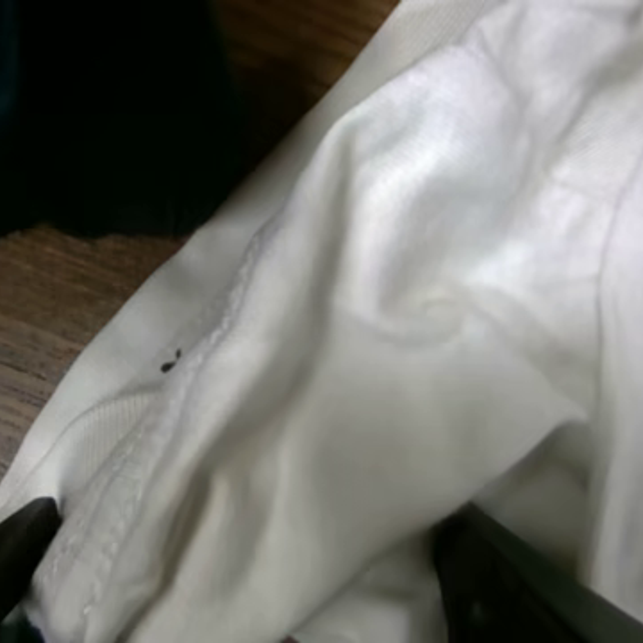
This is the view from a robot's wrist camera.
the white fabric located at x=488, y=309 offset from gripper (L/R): 0.04 m right.
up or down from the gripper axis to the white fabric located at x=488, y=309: Up.
